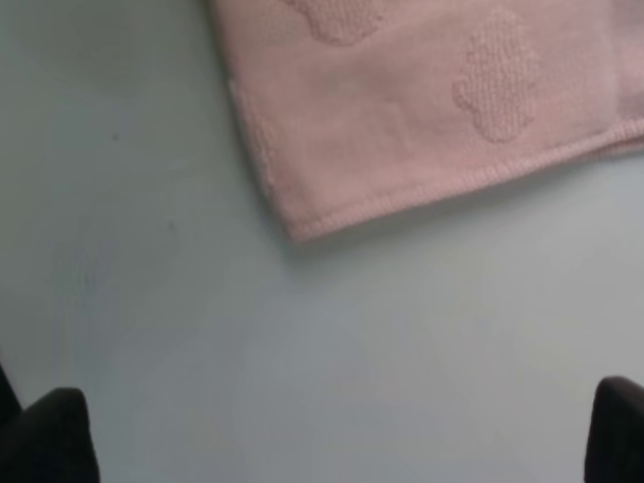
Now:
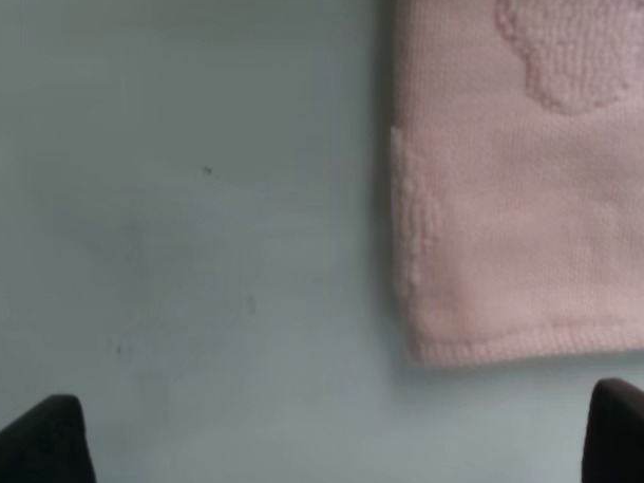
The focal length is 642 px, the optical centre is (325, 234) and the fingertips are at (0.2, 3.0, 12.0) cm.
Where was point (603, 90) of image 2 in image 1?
[364, 24]
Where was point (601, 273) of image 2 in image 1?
[401, 152]
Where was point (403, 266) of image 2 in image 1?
[260, 174]
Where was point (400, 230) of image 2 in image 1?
[251, 149]
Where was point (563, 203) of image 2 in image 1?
[361, 108]
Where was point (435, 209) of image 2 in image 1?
[270, 129]
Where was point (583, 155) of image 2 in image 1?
[365, 72]
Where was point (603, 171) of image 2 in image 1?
[382, 80]
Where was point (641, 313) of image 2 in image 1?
[435, 174]
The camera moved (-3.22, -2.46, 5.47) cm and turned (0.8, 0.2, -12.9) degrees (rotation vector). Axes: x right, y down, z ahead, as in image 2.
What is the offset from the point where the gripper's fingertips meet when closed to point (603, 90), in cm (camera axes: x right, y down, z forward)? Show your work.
Match in image 1: (364, 24)
Lens distortion: small
With the camera's turn undone = (364, 24) rotated by (-0.8, -0.2, 12.9) degrees = (406, 48)
Shift in x = 406 - 603 = -197 px
Pixels from centre = 406 - 325 = 81 px
Depth = (focal length * move right - pixels from centre * move ahead) / shift = (642 * (-3.22) - 81 * 5.47) / (-197) = (-2067.24 - 443.07) / (-197) = -2510.31 / (-197) = 12.7 cm
Right of the camera = (x - centre x) * depth / focal length = (603 - 325) * 12.7 / 642 = 5.5 cm
Down from the camera = (y - centre y) * depth / focal length = (90 - 234) * 12.7 / 642 = -2.8 cm
From the fingertips = (right, down, depth) - fingertips = (5.5, -2.8, 12.7) - (0.2, 3.0, 12.0) = (5.3, -5.8, 0.7) cm
Between the fingers? no
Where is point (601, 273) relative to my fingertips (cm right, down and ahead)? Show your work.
Match in image 1: (401, 152)
Lens distortion: small
With the camera's turn undone = (401, 152) rotated by (-0.8, -0.2, 12.9) degrees = (414, 180)
Shift in x = 414 - 601 = -187 px
Pixels from centre = 414 - 325 = 89 px
Depth = (focal length * move right - pixels from centre * move ahead) / shift = (642 * (-3.22) - 89 * 5.47) / (-187) = (-2067.24 - 486.83) / (-187) = -2554.07 / (-187) = 13.7 cm
Right of the camera = (x - centre x) * depth / focal length = (601 - 325) * 13.7 / 642 = 5.9 cm
Down from the camera = (y - centre y) * depth / focal length = (273 - 234) * 13.7 / 642 = 0.8 cm
From the fingertips = (right, down, depth) - fingertips = (5.9, 0.8, 13.7) - (0.2, 3.0, 12.0) = (5.7, -2.2, 1.7) cm
Between the fingers? no
